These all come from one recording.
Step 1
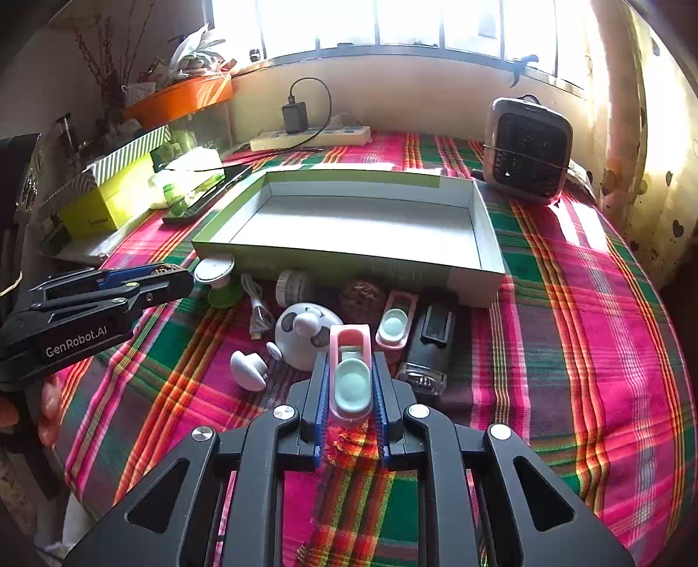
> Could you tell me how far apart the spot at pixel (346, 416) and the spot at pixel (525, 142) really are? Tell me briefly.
I get 13.5 in.
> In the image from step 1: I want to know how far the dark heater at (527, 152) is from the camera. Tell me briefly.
Its depth is about 9.4 in.
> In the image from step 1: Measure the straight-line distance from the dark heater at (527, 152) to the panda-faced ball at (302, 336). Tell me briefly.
Looks like 12.8 in.
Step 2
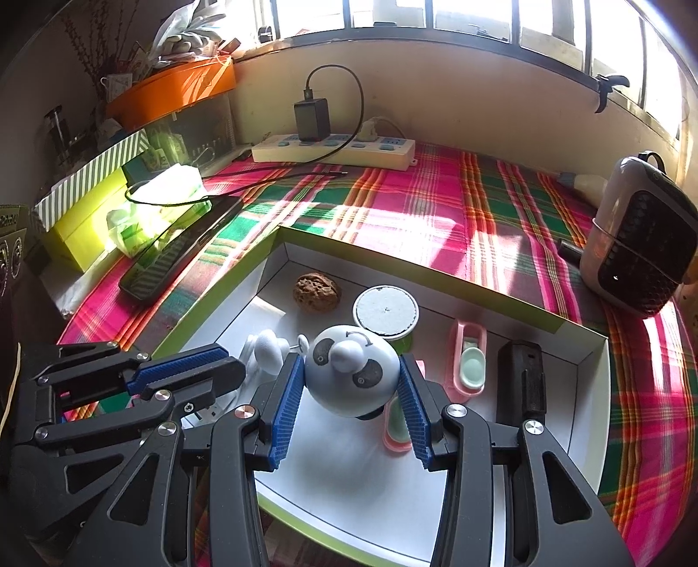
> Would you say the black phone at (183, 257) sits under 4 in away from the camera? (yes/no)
no
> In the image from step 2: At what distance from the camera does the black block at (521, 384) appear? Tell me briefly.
That's 4.4 in.
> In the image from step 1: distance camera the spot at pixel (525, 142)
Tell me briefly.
Around 9.2 in.
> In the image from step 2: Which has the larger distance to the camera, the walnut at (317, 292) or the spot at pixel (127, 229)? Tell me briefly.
That's the spot at pixel (127, 229).
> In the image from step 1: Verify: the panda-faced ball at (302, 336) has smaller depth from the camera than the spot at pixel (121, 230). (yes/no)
yes
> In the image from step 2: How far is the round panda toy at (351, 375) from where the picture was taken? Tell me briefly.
4.2 in or so.
